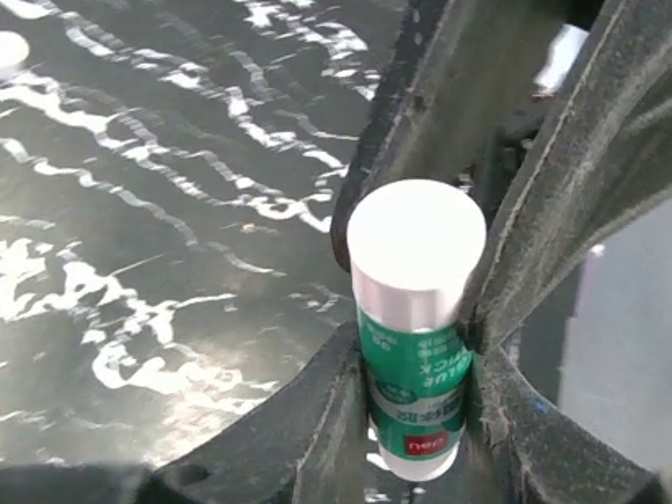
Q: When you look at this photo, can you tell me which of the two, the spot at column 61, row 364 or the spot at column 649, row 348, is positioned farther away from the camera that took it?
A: The spot at column 649, row 348.
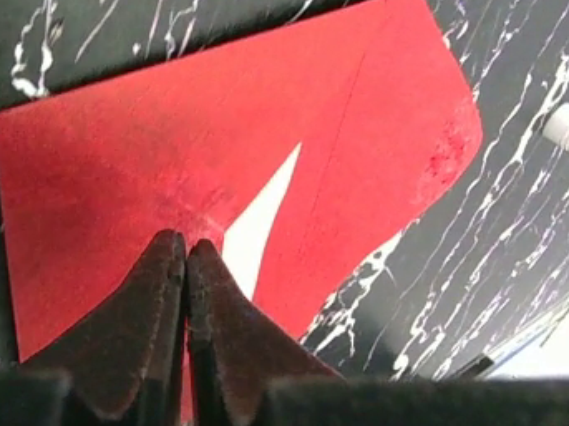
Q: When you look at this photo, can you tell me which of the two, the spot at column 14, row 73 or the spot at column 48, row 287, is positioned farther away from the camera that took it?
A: The spot at column 48, row 287.
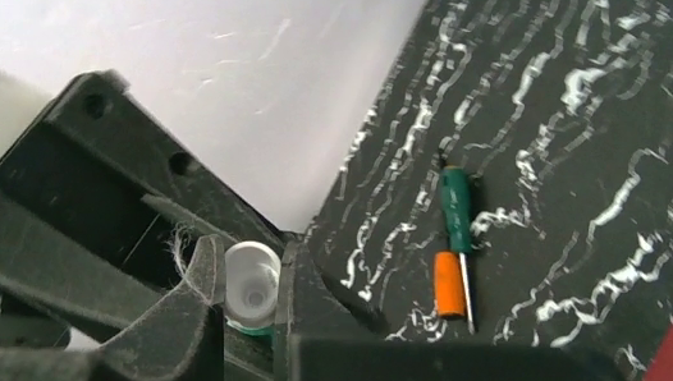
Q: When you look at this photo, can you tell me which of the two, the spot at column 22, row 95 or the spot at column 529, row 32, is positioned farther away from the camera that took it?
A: The spot at column 529, row 32.
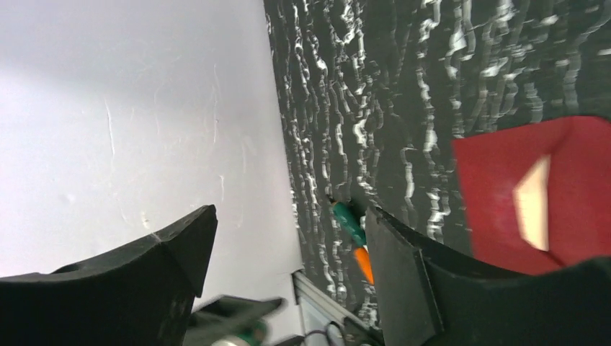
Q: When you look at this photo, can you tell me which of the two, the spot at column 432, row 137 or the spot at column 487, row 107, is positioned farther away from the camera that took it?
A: The spot at column 432, row 137.
